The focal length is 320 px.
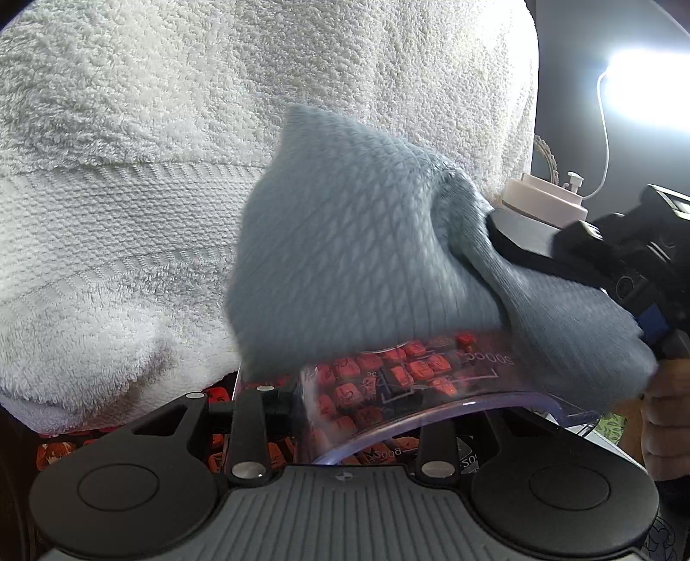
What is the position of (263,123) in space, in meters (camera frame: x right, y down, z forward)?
(-0.043, -0.093, 0.150)

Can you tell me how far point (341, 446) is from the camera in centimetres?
7.3

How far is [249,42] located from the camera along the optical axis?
12.5 cm

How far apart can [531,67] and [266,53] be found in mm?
385

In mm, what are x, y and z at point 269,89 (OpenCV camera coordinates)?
(-40, -112, 144)

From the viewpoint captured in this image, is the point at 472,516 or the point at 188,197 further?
the point at 188,197

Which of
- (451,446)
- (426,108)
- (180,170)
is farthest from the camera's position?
(426,108)

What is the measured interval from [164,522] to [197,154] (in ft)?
0.484

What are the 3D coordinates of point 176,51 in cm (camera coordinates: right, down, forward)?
(-7.5, -11.0, 9.7)

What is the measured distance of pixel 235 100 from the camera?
13.5cm

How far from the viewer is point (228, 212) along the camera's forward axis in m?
0.155

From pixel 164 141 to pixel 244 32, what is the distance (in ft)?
0.245

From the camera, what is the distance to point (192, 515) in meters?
0.044

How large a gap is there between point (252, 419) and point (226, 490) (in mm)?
25

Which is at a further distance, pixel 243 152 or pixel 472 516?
pixel 243 152

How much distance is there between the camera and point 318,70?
0.501 ft

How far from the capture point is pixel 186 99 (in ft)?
0.383

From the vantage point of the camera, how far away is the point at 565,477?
0.048 meters

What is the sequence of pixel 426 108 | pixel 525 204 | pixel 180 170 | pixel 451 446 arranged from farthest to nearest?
pixel 525 204 → pixel 426 108 → pixel 180 170 → pixel 451 446

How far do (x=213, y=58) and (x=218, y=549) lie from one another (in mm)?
184

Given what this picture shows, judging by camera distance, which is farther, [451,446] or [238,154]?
[238,154]

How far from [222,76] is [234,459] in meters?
0.165

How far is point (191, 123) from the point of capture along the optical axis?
12.3cm
